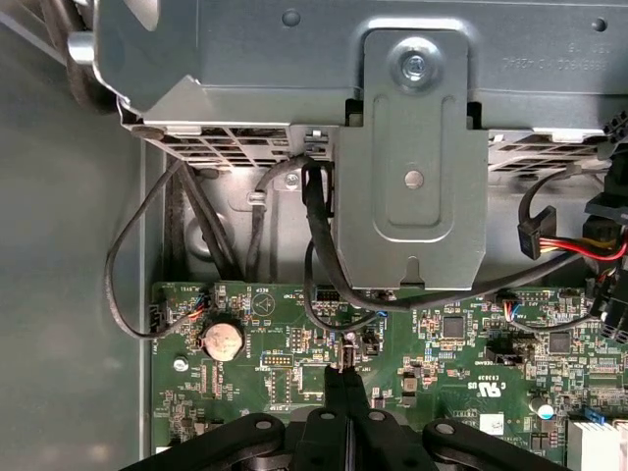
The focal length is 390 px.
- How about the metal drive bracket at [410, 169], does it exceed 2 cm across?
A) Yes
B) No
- A
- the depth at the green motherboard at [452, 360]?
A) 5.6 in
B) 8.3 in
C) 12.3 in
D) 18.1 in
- B
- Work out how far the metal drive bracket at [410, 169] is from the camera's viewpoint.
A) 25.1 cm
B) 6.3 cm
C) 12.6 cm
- C
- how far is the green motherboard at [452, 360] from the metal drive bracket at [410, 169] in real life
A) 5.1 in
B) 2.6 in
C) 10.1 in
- A
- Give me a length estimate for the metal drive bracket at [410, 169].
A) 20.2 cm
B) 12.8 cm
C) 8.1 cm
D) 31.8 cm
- C
